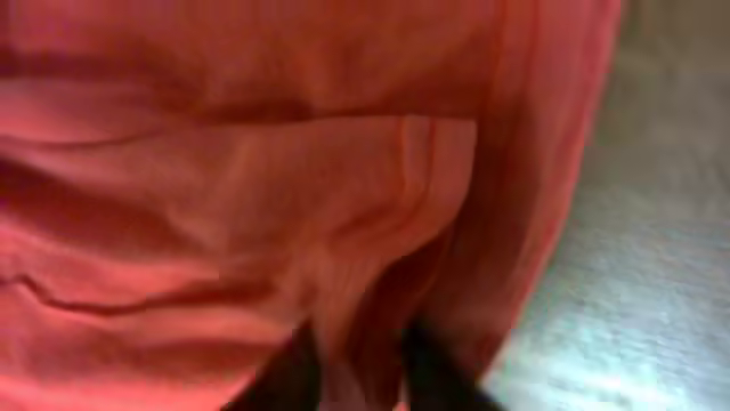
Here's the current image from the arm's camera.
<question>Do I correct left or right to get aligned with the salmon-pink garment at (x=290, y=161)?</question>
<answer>Left.</answer>
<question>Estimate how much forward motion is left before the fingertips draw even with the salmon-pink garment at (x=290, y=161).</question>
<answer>31 millimetres.</answer>
